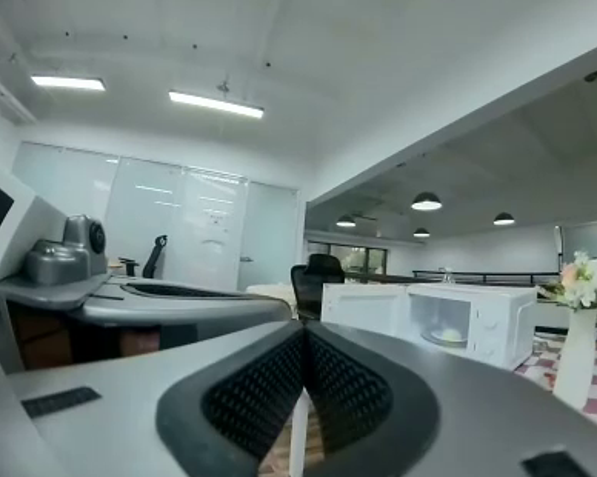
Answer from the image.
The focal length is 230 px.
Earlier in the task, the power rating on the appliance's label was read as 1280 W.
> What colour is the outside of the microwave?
White
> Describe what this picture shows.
A robot's gripper is seen up close in an office-like room, with an open microwave, a vase of flowers, an office chair and glass partitions beyond it.
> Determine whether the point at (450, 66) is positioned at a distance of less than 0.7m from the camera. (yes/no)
No.
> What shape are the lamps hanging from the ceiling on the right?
Dome-shaped
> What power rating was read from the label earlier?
The power rating read from the label was 1280 W.
